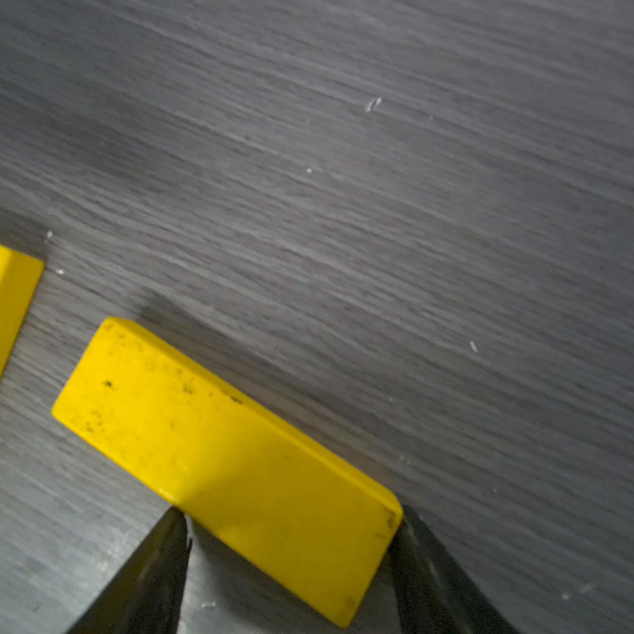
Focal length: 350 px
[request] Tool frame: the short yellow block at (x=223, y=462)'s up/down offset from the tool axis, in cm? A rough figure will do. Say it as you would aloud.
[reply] Up: two centimetres
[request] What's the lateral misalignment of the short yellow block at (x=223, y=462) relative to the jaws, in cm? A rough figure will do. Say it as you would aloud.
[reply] Left: two centimetres
